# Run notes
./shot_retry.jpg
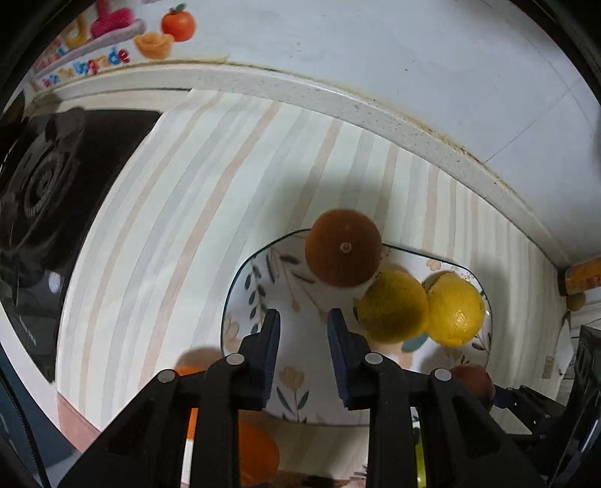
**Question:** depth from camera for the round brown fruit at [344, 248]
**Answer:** roughly 5.4 in

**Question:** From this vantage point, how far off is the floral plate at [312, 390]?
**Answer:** roughly 6.6 in

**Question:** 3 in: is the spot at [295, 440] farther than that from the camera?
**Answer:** yes

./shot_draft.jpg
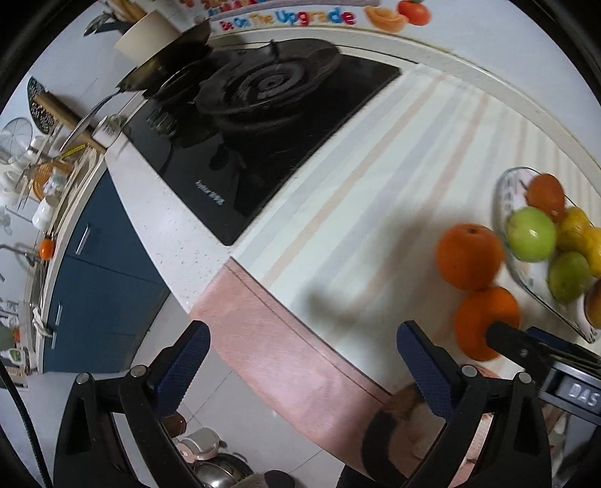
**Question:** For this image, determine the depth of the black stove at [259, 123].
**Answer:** roughly 11.5 in

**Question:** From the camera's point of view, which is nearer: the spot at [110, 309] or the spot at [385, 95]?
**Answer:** the spot at [385, 95]

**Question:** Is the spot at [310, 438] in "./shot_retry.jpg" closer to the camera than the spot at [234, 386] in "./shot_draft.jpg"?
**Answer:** yes

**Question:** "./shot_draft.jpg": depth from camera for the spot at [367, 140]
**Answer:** roughly 9.8 in

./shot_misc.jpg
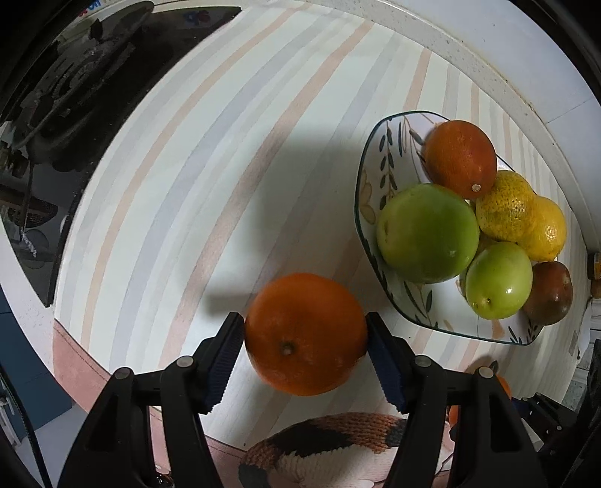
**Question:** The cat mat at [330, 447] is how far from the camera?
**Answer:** roughly 5.4 in

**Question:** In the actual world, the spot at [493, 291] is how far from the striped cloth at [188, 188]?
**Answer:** roughly 8.4 in

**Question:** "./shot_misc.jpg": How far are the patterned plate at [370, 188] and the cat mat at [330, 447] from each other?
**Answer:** roughly 7.6 in

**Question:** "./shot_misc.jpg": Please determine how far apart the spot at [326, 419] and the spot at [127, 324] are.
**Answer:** roughly 6.4 in

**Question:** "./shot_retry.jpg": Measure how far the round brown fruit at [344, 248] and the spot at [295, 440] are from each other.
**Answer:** roughly 7.1 in

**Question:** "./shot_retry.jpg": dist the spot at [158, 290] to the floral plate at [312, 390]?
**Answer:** roughly 6.4 in

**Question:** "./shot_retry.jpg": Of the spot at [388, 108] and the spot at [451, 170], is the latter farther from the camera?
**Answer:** yes

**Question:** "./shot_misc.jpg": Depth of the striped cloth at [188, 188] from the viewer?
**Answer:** roughly 5.5 in

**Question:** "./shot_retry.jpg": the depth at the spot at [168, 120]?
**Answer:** roughly 8.9 in

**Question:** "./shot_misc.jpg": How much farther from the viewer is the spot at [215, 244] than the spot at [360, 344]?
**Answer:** roughly 1.8 in

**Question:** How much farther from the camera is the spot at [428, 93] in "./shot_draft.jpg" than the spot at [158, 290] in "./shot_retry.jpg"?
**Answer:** 2.7 in

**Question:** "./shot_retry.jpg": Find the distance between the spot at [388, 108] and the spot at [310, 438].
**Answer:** roughly 14.3 in

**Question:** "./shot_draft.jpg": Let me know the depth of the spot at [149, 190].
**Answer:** roughly 13.2 in

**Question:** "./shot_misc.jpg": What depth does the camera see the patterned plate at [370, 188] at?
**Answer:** roughly 5.0 in

